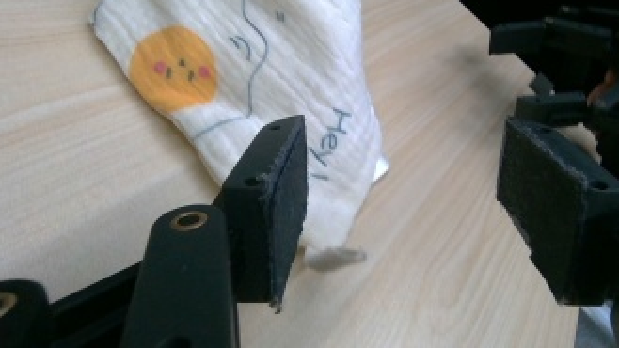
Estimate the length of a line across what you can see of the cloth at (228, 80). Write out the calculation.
True span ≈ 9.0 cm
Endpoints: (137, 91), (363, 64)
Span in the image = √((363 − 137)² + (91 − 64)²) = 228 px
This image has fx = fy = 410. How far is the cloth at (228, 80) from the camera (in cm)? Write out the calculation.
Distance from the camera = focal length × true span ÷ span in the image = 410 × 9.0 ÷ 228 = 16.2 cm
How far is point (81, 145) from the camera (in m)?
0.14
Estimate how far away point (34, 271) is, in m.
0.11
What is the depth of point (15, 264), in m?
0.11
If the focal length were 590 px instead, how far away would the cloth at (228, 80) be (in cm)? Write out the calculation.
Distance from the camera = focal length × true span ÷ span in the image = 590 × 9.0 ÷ 228 = 23.3 cm
